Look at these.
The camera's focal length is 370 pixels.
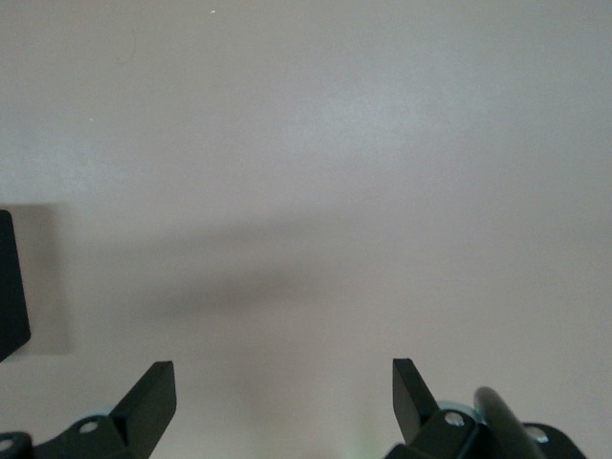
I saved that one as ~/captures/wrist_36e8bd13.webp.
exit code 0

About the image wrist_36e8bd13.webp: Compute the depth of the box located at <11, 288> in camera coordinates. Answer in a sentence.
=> The distance between the camera and the box located at <11, 288> comes out to 57.7 cm.
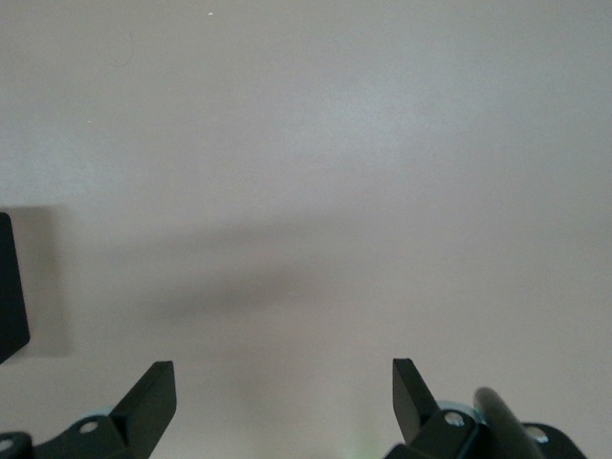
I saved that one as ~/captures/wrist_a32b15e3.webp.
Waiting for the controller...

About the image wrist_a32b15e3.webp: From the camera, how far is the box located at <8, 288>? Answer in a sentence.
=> Judging by eye, the box located at <8, 288> is 57.2 cm from the camera.
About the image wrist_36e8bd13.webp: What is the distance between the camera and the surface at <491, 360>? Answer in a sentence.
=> The range from the camera to the surface at <491, 360> is 60.9 cm.
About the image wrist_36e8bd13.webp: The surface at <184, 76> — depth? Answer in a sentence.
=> The estimated depth of the surface at <184, 76> from the camera is 54.4 cm.
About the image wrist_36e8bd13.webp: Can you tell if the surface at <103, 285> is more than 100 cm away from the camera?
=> No
